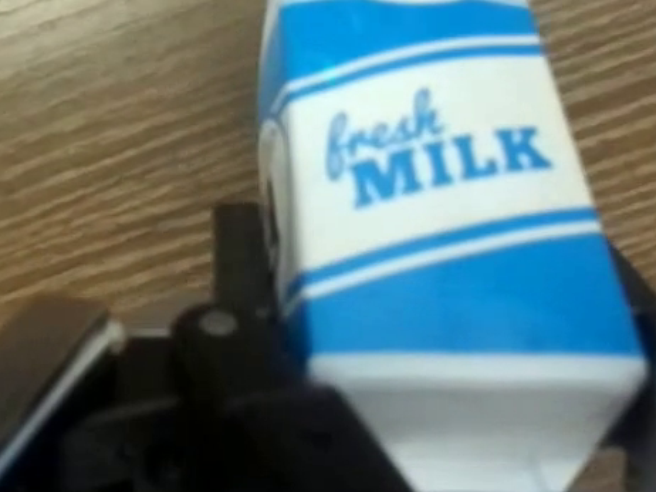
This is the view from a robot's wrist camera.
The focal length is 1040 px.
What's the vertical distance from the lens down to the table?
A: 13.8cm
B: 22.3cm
B
